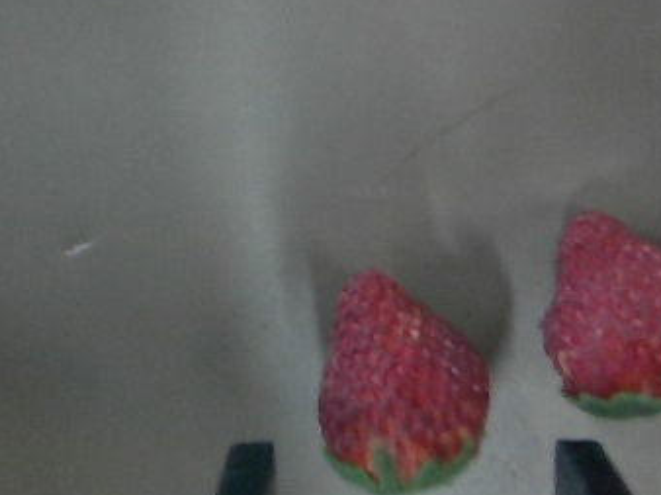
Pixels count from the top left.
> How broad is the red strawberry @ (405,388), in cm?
From the image, the width of the red strawberry @ (405,388) is estimated at 2.8 cm.
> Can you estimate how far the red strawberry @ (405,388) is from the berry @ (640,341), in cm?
As the crow flies, the berry @ (640,341) to the red strawberry @ (405,388) is 3.8 cm.
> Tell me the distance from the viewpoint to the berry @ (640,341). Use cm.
The camera is separated from the berry @ (640,341) by 14.6 cm.
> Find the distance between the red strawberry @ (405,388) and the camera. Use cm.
From the lens, the red strawberry @ (405,388) is about 14.6 cm away.
